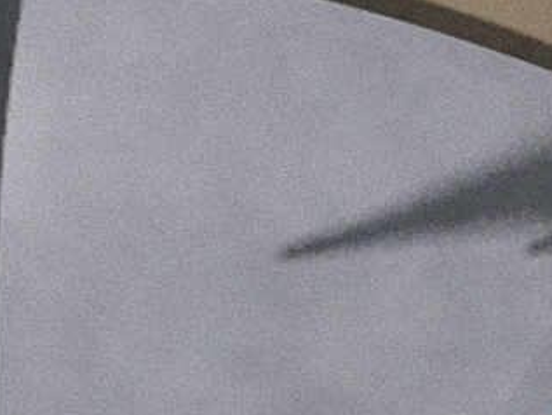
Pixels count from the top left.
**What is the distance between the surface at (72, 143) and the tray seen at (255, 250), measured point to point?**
I'd say 6.8 centimetres.

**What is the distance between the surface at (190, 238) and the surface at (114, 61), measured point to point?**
I'd say 6.1 centimetres.

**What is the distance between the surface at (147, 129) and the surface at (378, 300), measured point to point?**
I'd say 9.8 centimetres.

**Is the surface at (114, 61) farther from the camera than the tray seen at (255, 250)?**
No

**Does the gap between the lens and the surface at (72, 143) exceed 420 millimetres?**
No

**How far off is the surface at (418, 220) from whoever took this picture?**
18.4 centimetres from the camera.

